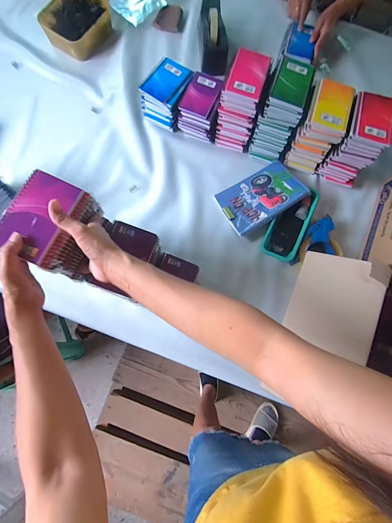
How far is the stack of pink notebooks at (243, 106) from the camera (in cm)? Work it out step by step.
Endpoints: (254, 51), (227, 148)
Actual span ≈ 27.1 cm
Apparent span = √((254 − 227)² + (148 − 51)²) = 101 px
Focal length ≈ 270 px
Depth = focal length × actual span ÷ apparent span = 270 × 27.1 ÷ 101 = 72.4 cm
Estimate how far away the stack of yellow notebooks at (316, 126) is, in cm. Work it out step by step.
Endpoints: (342, 83), (304, 172)
Actual span ≈ 25.7 cm
Apparent span = √((342 − 304)² + (172 − 83)²) = 97 px
Depth = focal length × actual span ÷ apparent span = 270 × 25.7 ÷ 97 = 71.5 cm
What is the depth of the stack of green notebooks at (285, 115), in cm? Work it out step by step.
Endpoints: (301, 61), (263, 161)
Actual span ≈ 28.7 cm
Apparent span = √((301 − 263)² + (161 − 61)²) = 107 px
Depth = focal length × actual span ÷ apparent span = 270 × 28.7 ÷ 107 = 72.4 cm
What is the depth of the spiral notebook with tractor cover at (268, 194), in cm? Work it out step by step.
Endpoints: (226, 218), (295, 177)
Actual span ≈ 22.2 cm
Apparent span = √((295 − 226)² + (218 − 177)²) = 80 px
Depth = focal length × actual span ÷ apparent span = 270 × 22.2 ÷ 80 = 74.9 cm
